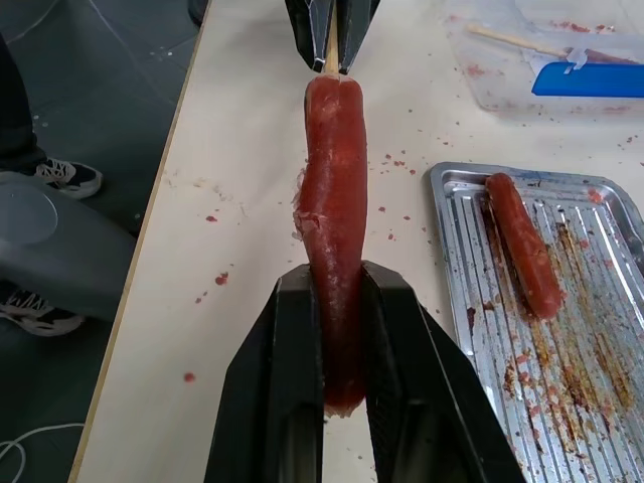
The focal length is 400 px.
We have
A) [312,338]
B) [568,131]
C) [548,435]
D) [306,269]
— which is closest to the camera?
[312,338]

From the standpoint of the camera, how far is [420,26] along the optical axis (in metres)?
0.338

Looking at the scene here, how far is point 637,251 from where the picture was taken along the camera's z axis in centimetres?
23.5

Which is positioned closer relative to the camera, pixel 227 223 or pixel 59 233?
pixel 227 223

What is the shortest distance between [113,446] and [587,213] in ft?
0.942

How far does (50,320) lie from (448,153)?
895 mm

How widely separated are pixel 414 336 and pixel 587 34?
16.28 inches

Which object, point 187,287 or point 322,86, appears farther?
point 187,287

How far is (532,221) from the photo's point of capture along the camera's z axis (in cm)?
24.1

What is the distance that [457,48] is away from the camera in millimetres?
328

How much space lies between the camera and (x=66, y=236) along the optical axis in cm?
34.0

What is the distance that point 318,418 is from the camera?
5.9cm

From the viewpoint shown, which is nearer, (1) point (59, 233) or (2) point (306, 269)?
(2) point (306, 269)

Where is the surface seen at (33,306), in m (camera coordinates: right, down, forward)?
(-0.590, 0.137, 0.823)

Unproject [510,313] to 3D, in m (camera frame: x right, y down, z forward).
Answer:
(0.105, 0.039, 0.212)

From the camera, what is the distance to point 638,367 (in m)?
0.202

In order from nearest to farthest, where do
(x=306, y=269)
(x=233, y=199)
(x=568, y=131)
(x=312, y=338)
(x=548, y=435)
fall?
(x=312, y=338) < (x=306, y=269) < (x=548, y=435) < (x=233, y=199) < (x=568, y=131)

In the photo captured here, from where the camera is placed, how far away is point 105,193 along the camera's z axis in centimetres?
106.6

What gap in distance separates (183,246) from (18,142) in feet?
2.952

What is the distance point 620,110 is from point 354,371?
0.356m

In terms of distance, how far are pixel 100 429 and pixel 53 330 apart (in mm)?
843

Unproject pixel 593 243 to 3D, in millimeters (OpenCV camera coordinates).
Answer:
(169, 1, 239)

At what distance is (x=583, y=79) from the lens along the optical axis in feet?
0.852
